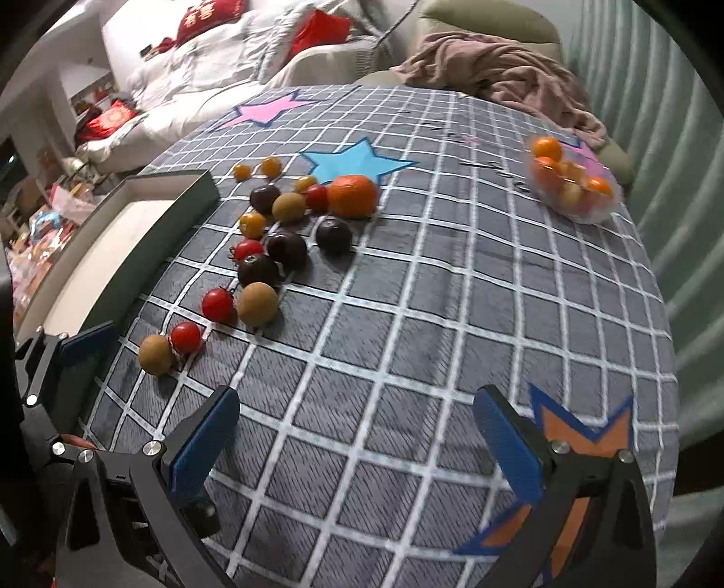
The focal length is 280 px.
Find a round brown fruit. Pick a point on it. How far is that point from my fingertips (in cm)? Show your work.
Where the fingertips would meet: pixel (357, 386), depth ≈ 12.9 cm
Round brown fruit: pixel (257, 305), depth ≈ 15.6 cm
Forward = object depth - fingertip depth = 15.6 - 12.9 = 2.7 cm
Right of the fingertips ≈ -5.8 cm
Down from the fingertips ≈ -3.9 cm
Distance = sqrt(forward^2 + right^2 + down^2) = sqrt(2.7^2 + (-5.8)^2 + (-3.9)^2) = 7.5 cm
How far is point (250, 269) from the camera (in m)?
0.169
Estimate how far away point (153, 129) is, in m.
1.042
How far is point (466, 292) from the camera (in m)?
0.172
